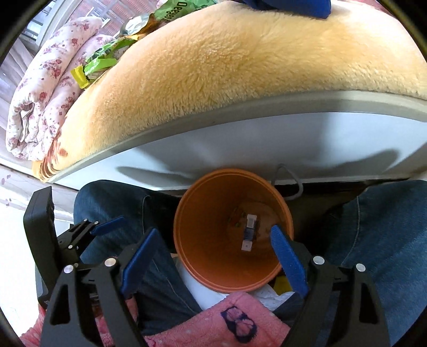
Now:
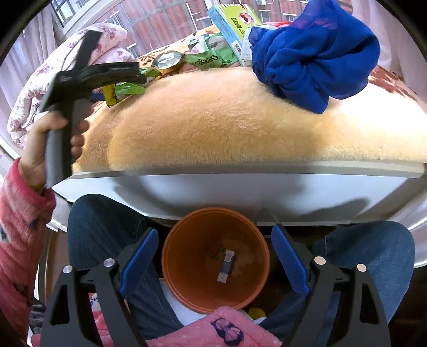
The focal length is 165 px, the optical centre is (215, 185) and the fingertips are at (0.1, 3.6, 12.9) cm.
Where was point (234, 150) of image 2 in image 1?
[210, 87]
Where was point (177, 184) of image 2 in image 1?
[172, 150]
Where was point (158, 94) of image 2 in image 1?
[123, 57]
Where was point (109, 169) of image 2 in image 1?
[93, 152]
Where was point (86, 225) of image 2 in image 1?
[87, 216]
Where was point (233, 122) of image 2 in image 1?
[198, 50]
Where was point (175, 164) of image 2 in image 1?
[149, 126]
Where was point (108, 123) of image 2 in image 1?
[84, 106]
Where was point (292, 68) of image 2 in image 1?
out of view
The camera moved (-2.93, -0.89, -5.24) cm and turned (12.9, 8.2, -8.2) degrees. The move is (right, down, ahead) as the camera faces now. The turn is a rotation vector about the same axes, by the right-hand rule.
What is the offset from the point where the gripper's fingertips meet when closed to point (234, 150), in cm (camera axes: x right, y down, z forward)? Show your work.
Same point in image 1: (210, 87)
Lens distortion: noticeable, but triangulation still works here
With the camera's turn undone = (210, 87) rotated by (-12.9, -8.2, 8.2) degrees = (198, 130)
Shift in x = 198 - 234 = -36 px
Pixels from centre = 198 - 215 = -17 px
Depth = (focal length * move right - pixels from centre * move ahead) / shift = (165 * (-2.93) - (-17) * (-5.24)) / (-36) = (-483.45 - 89.08) / (-36) = -572.53 / (-36) = 15.9 cm
Right of the camera = (x - centre x) * depth / focal length = (234 - 215) * 15.9 / 165 = 1.8 cm
Down from the camera = (y - centre y) * depth / focal length = (150 - 185) * 15.9 / 165 = -3.4 cm
Offset = (right, down, depth) - fingertips = (1.8, -3.4, 15.9) - (0.1, 3.6, 12.9) = (1.7, -7.0, 3.0) cm
Between the fingers? no
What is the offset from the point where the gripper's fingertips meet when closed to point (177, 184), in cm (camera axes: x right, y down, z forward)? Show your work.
Same point in image 1: (172, 150)
Lens distortion: small
With the camera's turn undone = (172, 150) rotated by (-12.9, -8.2, 8.2) degrees = (150, 179)
Shift in x = 150 - 177 = -27 px
Pixels from centre = 150 - 215 = -65 px
Depth = (focal length * move right - pixels from centre * move ahead) / shift = (165 * (-2.93) - (-65) * (-5.24)) / (-27) = (-483.45 - 340.6) / (-27) = -824.05 / (-27) = 30.5 cm
Right of the camera ≈ -7.2 cm
Down from the camera ≈ -0.1 cm
Offset = (right, down, depth) - fingertips = (-7.2, -0.1, 30.5) - (0.1, 3.6, 12.9) = (-7.3, -3.7, 17.6) cm
Between the fingers? no
